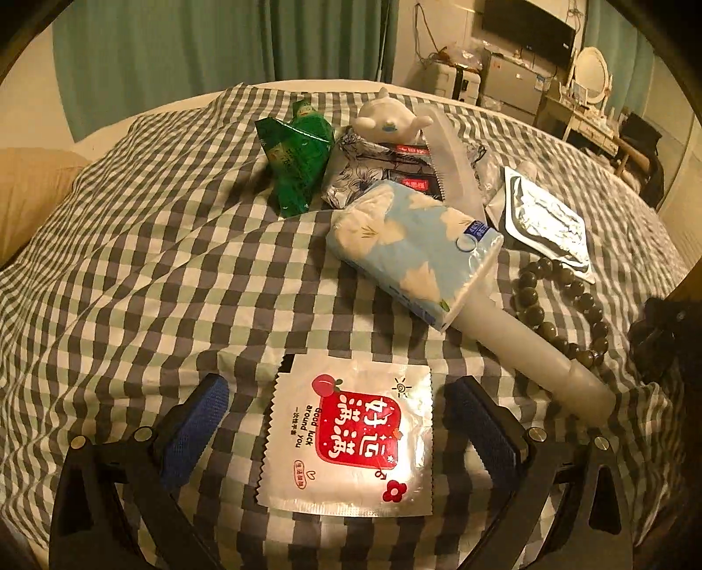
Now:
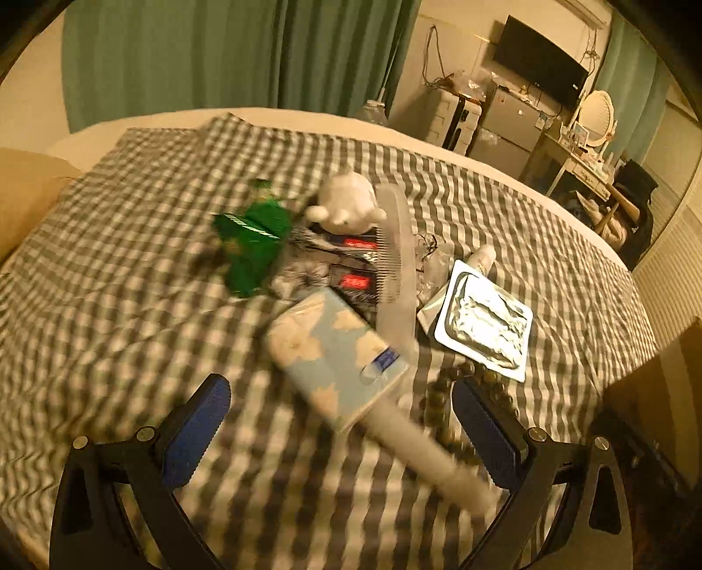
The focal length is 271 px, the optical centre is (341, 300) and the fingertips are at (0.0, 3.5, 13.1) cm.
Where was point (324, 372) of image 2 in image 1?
[411, 254]
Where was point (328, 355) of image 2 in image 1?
[411, 234]
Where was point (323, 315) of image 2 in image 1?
[394, 200]
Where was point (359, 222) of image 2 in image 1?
[407, 128]
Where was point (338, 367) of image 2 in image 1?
[428, 243]
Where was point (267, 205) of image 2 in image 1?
[312, 117]
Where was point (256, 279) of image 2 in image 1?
[305, 194]
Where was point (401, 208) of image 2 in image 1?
[442, 121]
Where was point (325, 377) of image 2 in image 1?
[413, 258]
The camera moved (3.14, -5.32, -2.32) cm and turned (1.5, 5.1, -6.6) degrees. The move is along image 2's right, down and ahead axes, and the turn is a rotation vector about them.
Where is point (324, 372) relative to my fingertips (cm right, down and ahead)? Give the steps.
Same point in image 1: (411, 254)
Lens distortion: small
With the camera's turn undone = (411, 254) rotated by (-1.5, -5.1, 6.6) degrees = (390, 269)
Parallax in y = 269 − 372 = -103 px
Pixels from centre = 269 − 300 = -31 px
Depth = (focal length × move down − pixels from centre × move ahead) ÷ parallax = (271 × (-5.32) − (-31) × (-2.32)) ÷ (-103) = (-1441.72 − 71.92) ÷ (-103) = -1513.64 ÷ (-103) = 14.7 cm
Right of the camera ≈ -0.9 cm
Down from the camera ≈ 4.1 cm
Offset = (right, down, depth) − fingertips = (-0.9, 4.1, 14.7) − (0.0, 3.5, 13.1) = (-0.9, 0.6, 1.6) cm
Between the fingers? maybe
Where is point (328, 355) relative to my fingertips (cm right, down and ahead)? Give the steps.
Same point in image 1: (411, 234)
Lens distortion: small
With the camera's turn undone = (411, 234) rotated by (-1.5, -5.1, 6.6) degrees = (392, 250)
Parallax in y = 250 − 355 = -105 px
Pixels from centre = 250 − 300 = -50 px
Depth = (focal length × move down − pixels from centre × move ahead) ÷ parallax = (271 × (-5.32) − (-50) × (-2.32)) ÷ (-105) = (-1441.72 − 116) ÷ (-105) = -1557.72 ÷ (-105) = 14.8 cm
Right of the camera = (x − centre x) × depth ÷ focal length = (328 − 341) × 14.8 ÷ 271 = -0.7 cm
Down from the camera = (y − centre y) × depth ÷ focal length = (355 − 300) × 14.8 ÷ 271 = 3.0 cm
Offset = (right, down, depth) − fingertips = (-0.7, 3.0, 14.8) − (0.0, 3.5, 13.1) = (-0.7, -0.5, 1.7) cm
Between the fingers? no
